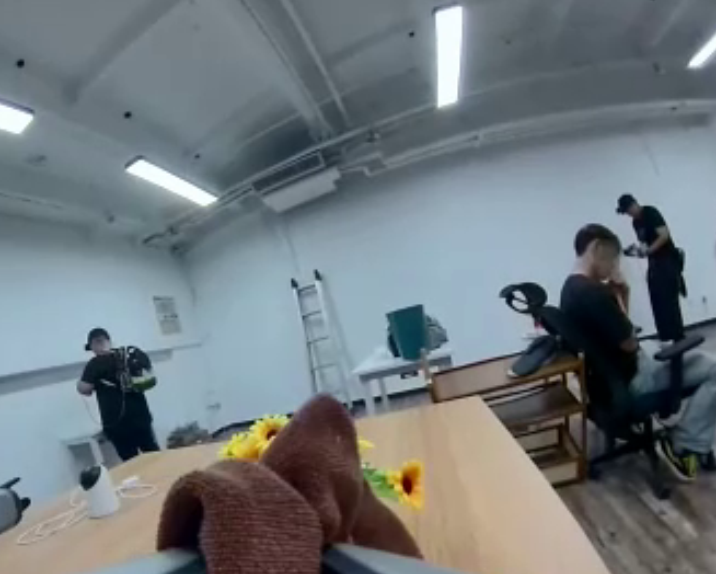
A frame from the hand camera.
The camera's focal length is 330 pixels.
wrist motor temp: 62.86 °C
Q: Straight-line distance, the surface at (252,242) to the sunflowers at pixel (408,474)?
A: Approximately 4.78 m
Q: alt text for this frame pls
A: A gripper holds a brown cloth over a wooden table in a white-walled room with people in the background.
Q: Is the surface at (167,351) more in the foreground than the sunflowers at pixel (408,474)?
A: No
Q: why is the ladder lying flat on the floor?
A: It isn't lying flat, it's standing upright against the wall.
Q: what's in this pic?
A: A wrist-camera view of brown fabric at the gripper, with yellow flowers and a white bottle on a table, a ladder against the wall and three people in dark tops around the room.
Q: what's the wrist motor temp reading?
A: 62.86 °C
